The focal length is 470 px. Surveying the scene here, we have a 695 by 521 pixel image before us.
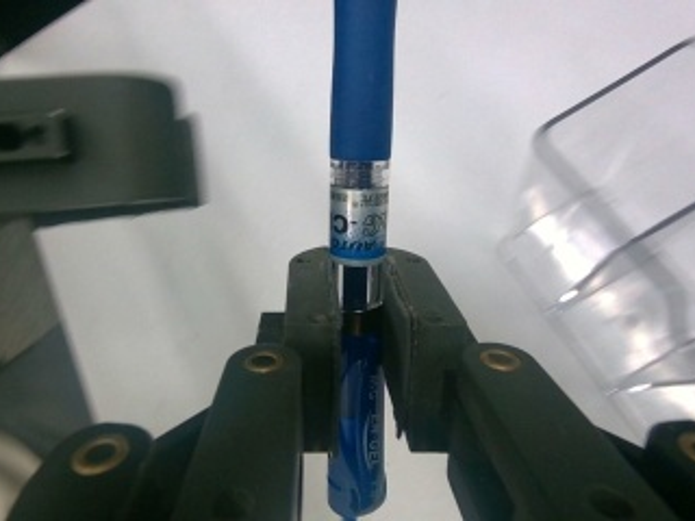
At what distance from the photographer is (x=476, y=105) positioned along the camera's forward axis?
0.893ft

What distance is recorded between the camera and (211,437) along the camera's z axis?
56 mm

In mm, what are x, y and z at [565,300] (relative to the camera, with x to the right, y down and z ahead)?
(103, 19, 232)

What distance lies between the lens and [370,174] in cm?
9.0

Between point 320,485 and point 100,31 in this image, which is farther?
point 100,31

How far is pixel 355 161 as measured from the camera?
0.089 meters

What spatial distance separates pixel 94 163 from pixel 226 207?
0.202 metres

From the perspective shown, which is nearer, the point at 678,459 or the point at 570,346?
the point at 678,459

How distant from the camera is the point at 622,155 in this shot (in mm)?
249

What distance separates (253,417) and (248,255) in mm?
216

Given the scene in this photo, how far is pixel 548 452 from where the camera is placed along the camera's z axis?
55 millimetres

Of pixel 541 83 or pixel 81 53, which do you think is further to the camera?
pixel 81 53

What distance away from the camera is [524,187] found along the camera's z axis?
0.825 feet

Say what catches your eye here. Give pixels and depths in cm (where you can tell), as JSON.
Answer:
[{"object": "clear plastic box", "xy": [661, 242]}, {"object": "blue pen", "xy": [359, 98], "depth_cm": 8.6}]

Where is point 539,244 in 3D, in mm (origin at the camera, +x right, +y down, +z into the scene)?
(95, -8, 242)

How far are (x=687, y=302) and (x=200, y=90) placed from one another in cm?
30.0

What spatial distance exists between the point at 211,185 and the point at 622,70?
0.239 metres

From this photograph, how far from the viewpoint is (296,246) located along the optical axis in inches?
10.45
